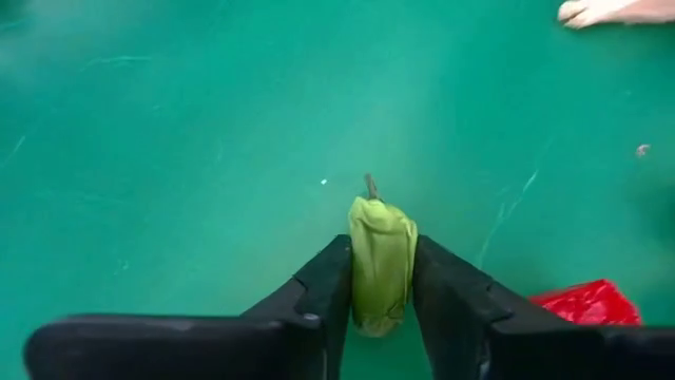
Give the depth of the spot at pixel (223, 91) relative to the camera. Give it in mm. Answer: 135 millimetres
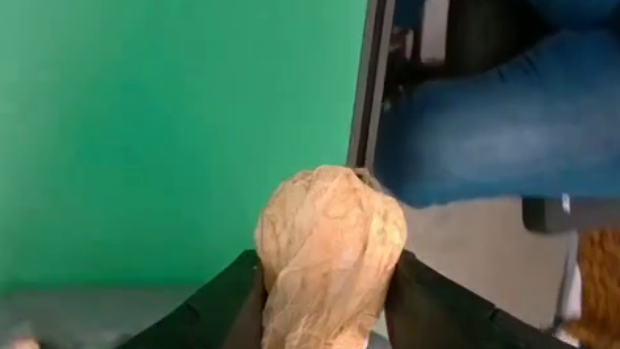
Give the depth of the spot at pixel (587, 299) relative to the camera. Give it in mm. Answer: 1640 millimetres
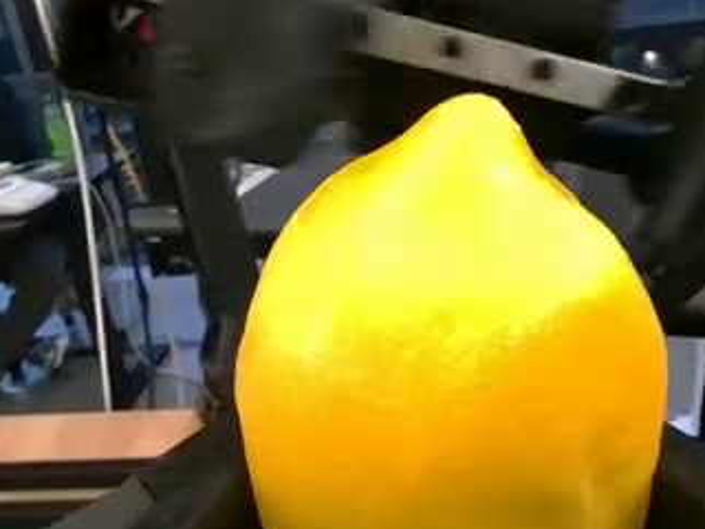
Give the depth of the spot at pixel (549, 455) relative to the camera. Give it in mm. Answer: 76 millimetres
